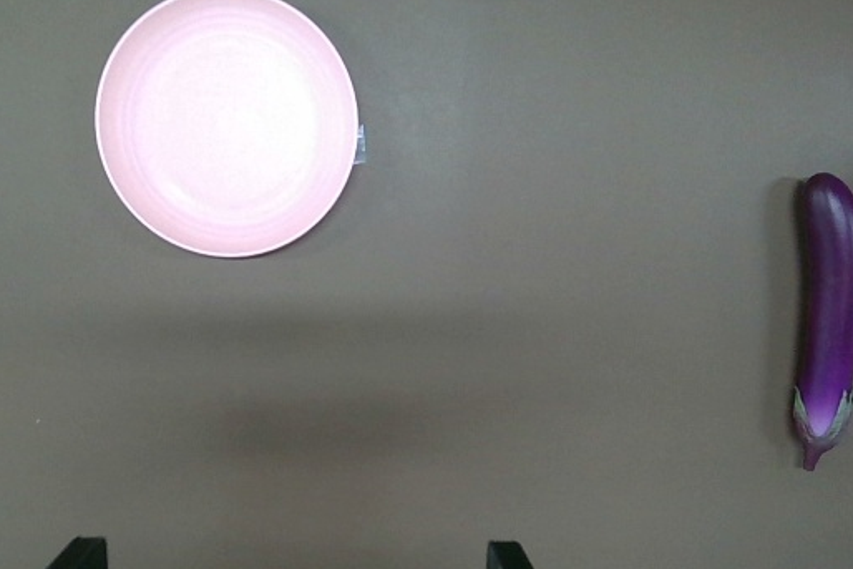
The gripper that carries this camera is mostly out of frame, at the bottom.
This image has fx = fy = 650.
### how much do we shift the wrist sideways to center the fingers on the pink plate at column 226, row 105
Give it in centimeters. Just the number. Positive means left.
7.9

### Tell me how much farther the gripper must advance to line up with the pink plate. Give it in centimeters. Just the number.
35.3

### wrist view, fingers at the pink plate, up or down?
up

